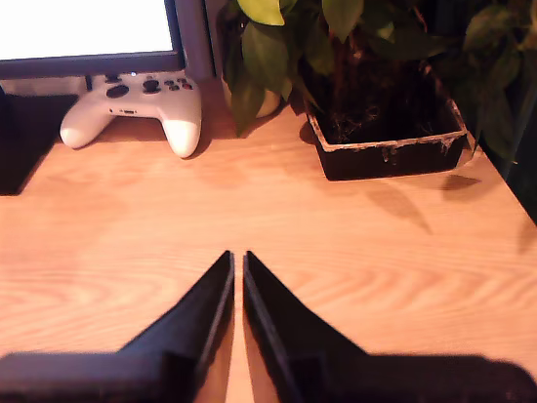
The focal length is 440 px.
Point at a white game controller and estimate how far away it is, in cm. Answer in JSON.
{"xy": [167, 98], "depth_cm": 46.6}
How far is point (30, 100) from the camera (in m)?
0.575
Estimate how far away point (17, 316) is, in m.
0.335
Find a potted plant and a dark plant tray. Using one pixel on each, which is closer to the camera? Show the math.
Potted plant: at (377, 105), depth ≈ 45.1 cm
Dark plant tray: at (435, 153), depth ≈ 38.7 cm
Depths: 38.7 < 45.1
Closer to the camera: dark plant tray
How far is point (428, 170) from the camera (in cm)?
40.3
